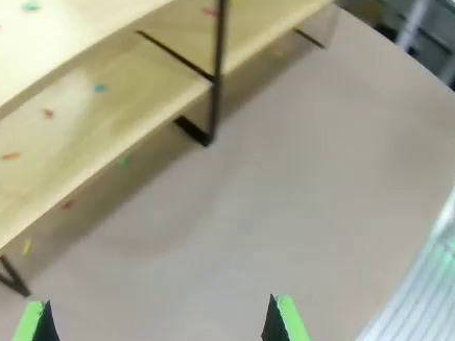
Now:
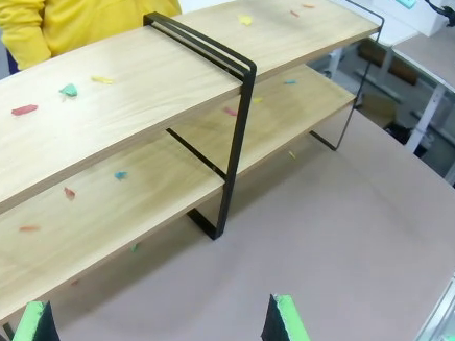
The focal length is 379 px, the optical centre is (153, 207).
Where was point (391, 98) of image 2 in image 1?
[376, 0]
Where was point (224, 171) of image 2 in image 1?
[210, 73]
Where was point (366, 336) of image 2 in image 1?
[371, 238]
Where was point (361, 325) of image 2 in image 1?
[365, 227]
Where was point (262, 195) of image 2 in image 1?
[251, 97]
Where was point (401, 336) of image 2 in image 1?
[406, 238]
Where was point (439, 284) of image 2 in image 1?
[442, 184]
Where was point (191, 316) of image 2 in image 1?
[189, 227]
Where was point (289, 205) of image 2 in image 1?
[281, 106]
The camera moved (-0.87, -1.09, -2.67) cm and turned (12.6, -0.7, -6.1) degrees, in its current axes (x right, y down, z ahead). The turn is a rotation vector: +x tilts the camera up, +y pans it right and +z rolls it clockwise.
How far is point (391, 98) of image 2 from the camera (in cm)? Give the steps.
Same point in image 1: (376, 0)
Lens distortion: too large to triangulate
Depth ≈ 216.6 cm
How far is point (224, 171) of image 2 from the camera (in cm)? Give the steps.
Same point in image 1: (210, 73)
Lens distortion: too large to triangulate
Depth ≈ 58.5 cm
